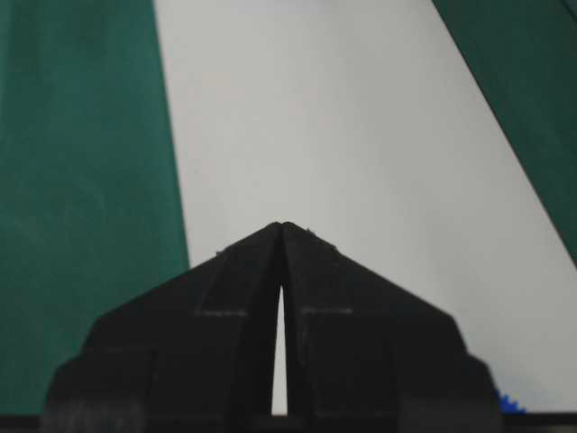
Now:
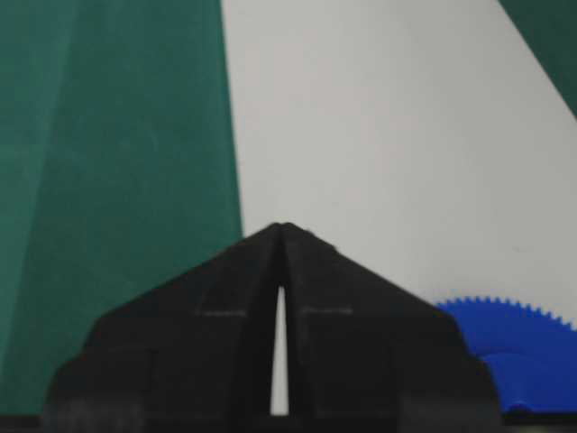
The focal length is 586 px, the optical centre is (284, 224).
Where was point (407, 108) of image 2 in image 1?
[356, 154]
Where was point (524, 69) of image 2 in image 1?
[468, 102]
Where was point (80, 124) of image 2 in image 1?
[29, 193]
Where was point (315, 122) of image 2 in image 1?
[267, 174]
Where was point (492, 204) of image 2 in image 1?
[440, 257]
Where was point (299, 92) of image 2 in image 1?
[249, 140]
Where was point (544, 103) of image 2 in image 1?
[488, 140]
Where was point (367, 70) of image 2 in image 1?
[315, 111]
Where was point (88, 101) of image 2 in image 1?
[34, 164]
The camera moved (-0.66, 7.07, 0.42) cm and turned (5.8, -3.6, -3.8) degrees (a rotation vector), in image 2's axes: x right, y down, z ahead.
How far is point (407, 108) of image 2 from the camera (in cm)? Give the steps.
Same point in image 1: (356, 154)
Lens distortion: small
With the camera's turn undone = (356, 154) rotated by (-5.8, 3.6, 3.8) degrees = (396, 219)
Disparity in y = 219 − 108 = 111 px
Pixels from centre = 219 − 224 = -5 px
Depth = (focal length × move down − pixels from centre × move ahead) ÷ disparity = (586 × 7.07 − (-5) × 0.42) ÷ 111 = (4143.02 − (-2.1)) ÷ 111 = 4145.12 ÷ 111 = 37.3 cm
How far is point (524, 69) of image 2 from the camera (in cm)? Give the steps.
Same point in image 1: (468, 102)
Lens distortion: small
With the camera's turn undone = (468, 102) rotated by (-5.8, 3.6, 3.8) degrees = (512, 174)
Disparity in y = 174 − 69 = 105 px
Pixels from centre = 174 − 224 = -50 px
Depth = (focal length × move down − pixels from centre × move ahead) ÷ disparity = (586 × 7.07 − (-50) × 0.42) ÷ 105 = (4143.02 − (-21)) ÷ 105 = 4164.02 ÷ 105 = 39.7 cm
